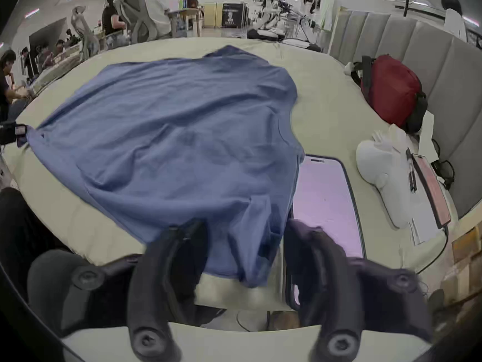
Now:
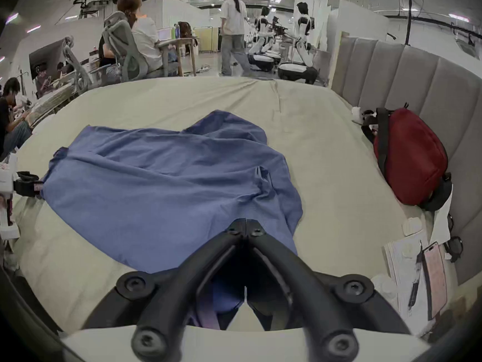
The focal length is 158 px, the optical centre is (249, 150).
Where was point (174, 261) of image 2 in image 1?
[196, 108]
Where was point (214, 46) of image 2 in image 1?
[218, 22]
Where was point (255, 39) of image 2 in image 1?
[260, 15]
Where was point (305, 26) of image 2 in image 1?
[311, 4]
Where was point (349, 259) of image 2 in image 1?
[340, 132]
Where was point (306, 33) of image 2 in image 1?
[311, 12]
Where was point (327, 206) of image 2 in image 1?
[318, 101]
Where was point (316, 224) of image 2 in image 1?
[310, 107]
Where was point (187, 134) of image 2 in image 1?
[205, 58]
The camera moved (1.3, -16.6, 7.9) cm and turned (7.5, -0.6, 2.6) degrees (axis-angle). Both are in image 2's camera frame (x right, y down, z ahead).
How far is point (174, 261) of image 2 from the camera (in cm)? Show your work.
In image 1: (196, 108)
Lens distortion: too large to triangulate
Depth by eye: about 15.1 cm
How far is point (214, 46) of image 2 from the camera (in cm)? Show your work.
In image 1: (218, 22)
Lens distortion: too large to triangulate
Depth by eye: about 587.8 cm
